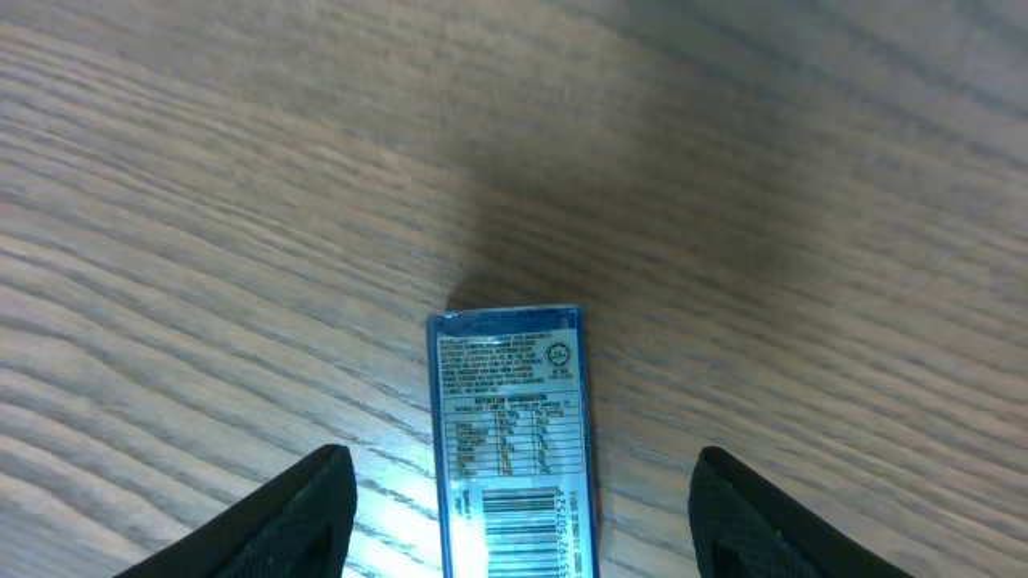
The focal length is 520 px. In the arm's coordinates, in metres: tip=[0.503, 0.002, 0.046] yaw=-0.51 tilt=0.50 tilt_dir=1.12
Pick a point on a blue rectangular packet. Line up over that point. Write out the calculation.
Blue rectangular packet: pixel (505, 352)
Going straight down, the gripper lands at: (518, 435)
Error right in the image ≈ -0.003 m
Error up in the image ≈ 0.020 m
Image right, in the arm's axes = (cos(yaw), sin(yaw)) = (cos(-0.51), sin(-0.51)) = (0.873, -0.488)
Image up, in the arm's axes = (-sin(yaw), cos(yaw)) = (0.488, 0.873)
Move = error right * image right + error up * image up = -0.003 * (0.873, -0.488) + 0.020 * (0.488, 0.873) = (0.007, 0.019) m
Target = tip + move = (0.503, 0.002) + (0.007, 0.019) = (0.510, 0.021) m
Distance to move = sqrt(0.007^2 + 0.019^2) = 0.02025 m
Lined up before the move (within 0.02 m)? 0.02025 >= 0.02, so no
